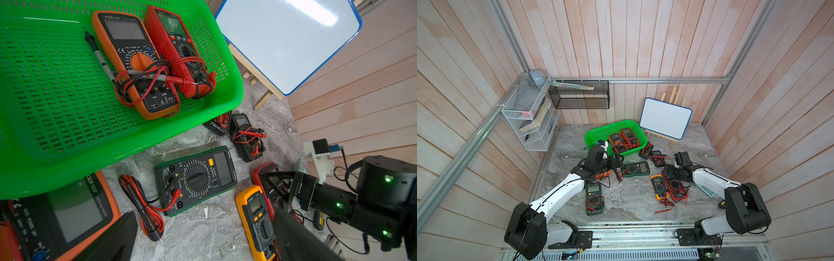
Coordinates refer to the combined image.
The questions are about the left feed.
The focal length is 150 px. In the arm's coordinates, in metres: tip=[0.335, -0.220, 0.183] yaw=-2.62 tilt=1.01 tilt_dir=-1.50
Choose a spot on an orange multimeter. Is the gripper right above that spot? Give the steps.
Orange multimeter: pixel (63, 215)
Where the gripper would land: (147, 207)
Offset right in the picture ~ -0.086 m
Offset up in the picture ~ -0.003 m
Picture right, in the arm's axes = (cos(yaw), sin(yaw)) = (cos(-2.62), sin(-2.62)) = (-0.867, -0.498)
Picture up, in the arm's axes = (-sin(yaw), cos(yaw)) = (0.498, -0.867)
Move = offset right * picture right + offset up * picture up = -0.086 * (-0.867, -0.498) + (-0.003) * (0.498, -0.867) = (0.073, 0.045) m
New position = tip + move = (0.335, -0.220) + (0.073, 0.045) = (0.408, -0.175) m
Distance to move = sqrt(0.073**2 + 0.045**2) = 0.086 m
Lined up (within 0.02 m)? 0.086 >= 0.02, so no
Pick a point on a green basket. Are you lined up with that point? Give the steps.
Green basket: pixel (68, 101)
Where the gripper would land: (147, 207)
Offset right in the picture ~ -0.122 m
Offset up in the picture ~ 0.129 m
Picture right, in the arm's axes = (cos(yaw), sin(yaw)) = (cos(-2.62), sin(-2.62)) = (-0.867, -0.498)
Picture up, in the arm's axes = (-sin(yaw), cos(yaw)) = (0.498, -0.867)
Move = offset right * picture right + offset up * picture up = -0.122 * (-0.867, -0.498) + 0.129 * (0.498, -0.867) = (0.170, -0.051) m
New position = tip + move = (0.335, -0.220) + (0.170, -0.051) = (0.505, -0.271) m
Distance to move = sqrt(0.170**2 + (-0.051)**2) = 0.177 m
Lined up (within 0.02 m)? 0.177 >= 0.02, so no
